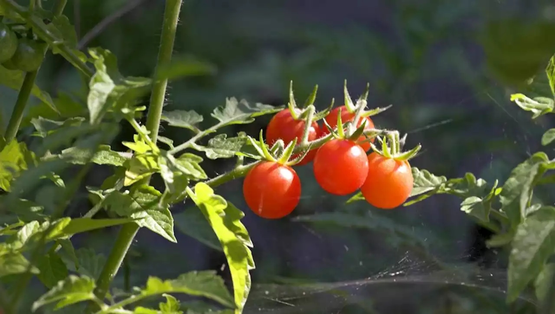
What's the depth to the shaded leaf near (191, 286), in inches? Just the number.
15.2
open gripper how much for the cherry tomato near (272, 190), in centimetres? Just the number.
2.5
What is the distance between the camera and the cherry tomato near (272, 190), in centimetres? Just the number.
43.3
